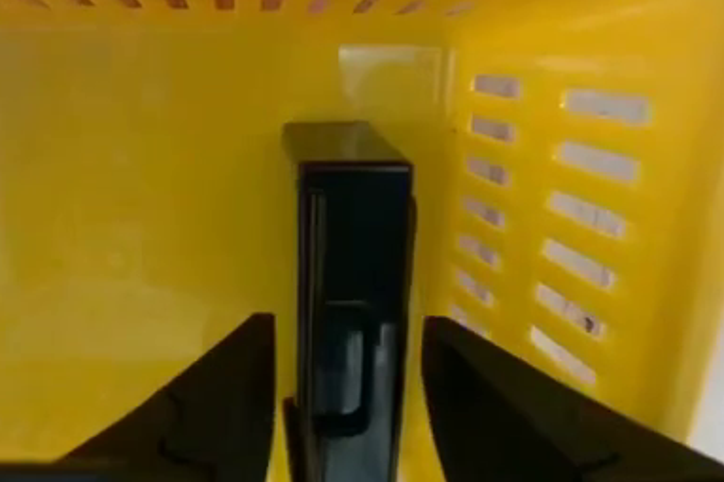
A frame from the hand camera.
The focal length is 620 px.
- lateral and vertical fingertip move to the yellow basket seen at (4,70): left 6 centimetres, up 5 centimetres
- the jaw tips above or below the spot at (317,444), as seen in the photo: above
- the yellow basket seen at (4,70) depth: 11 centimetres
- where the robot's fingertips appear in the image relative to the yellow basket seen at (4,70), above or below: below
